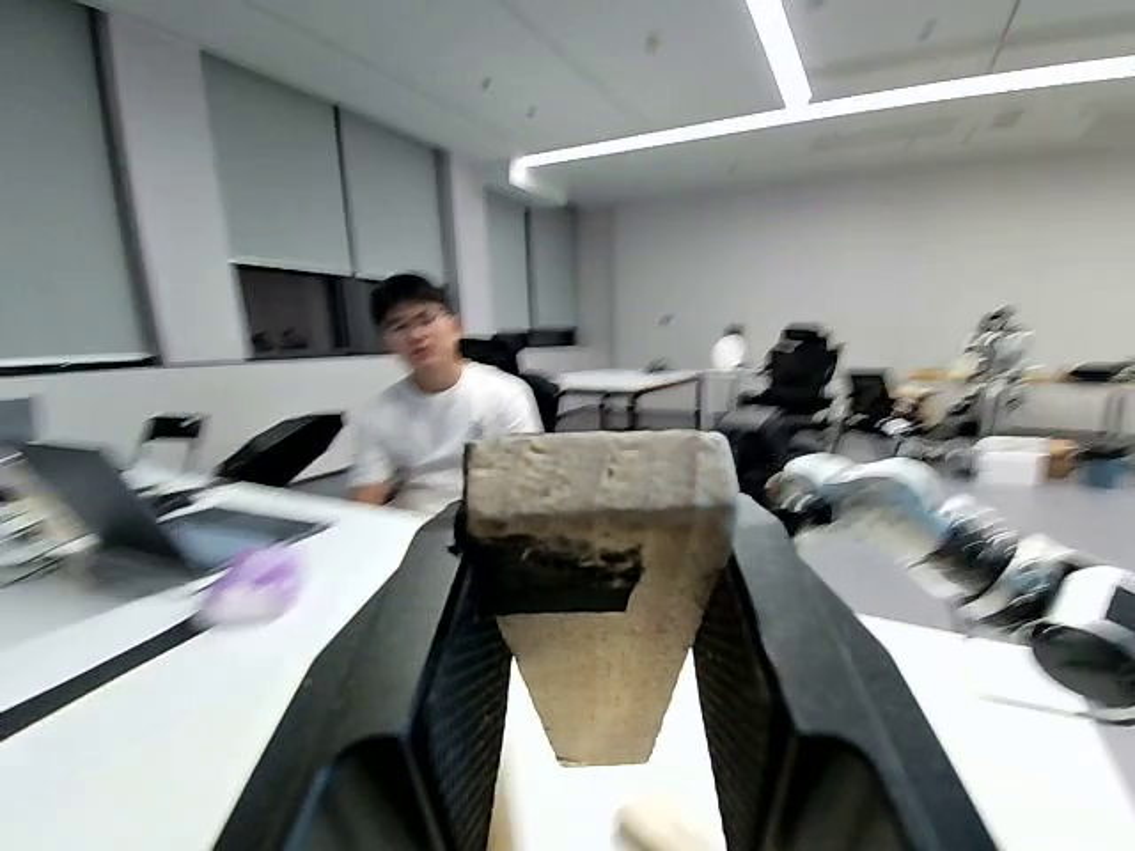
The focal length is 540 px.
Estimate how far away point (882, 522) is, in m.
0.404
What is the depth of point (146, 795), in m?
0.438
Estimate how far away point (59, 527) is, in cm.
95.5
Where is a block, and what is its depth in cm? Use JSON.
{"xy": [600, 530], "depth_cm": 6.5}
